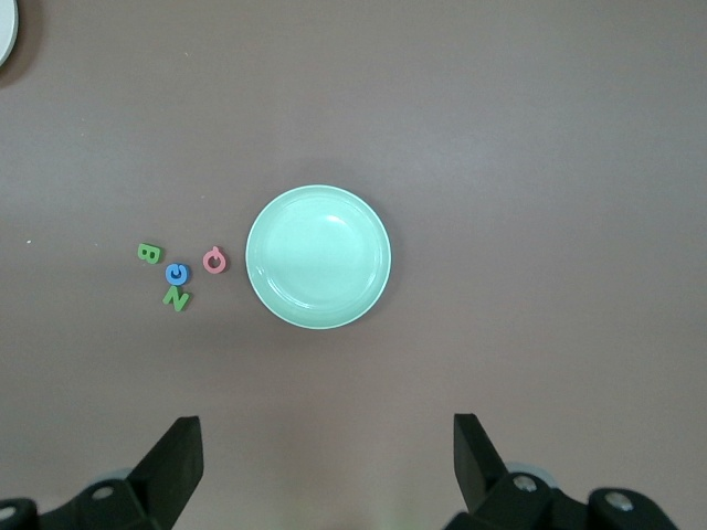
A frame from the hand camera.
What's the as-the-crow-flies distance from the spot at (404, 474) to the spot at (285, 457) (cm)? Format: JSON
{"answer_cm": 18.5}
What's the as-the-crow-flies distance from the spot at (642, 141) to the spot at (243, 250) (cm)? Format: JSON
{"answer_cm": 56.9}
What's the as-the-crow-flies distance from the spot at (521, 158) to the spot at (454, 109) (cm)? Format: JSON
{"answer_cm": 11.4}
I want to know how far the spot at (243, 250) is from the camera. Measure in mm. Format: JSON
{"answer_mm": 610}
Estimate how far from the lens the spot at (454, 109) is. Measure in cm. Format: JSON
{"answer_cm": 57.5}
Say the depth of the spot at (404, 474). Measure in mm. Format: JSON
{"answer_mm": 654}
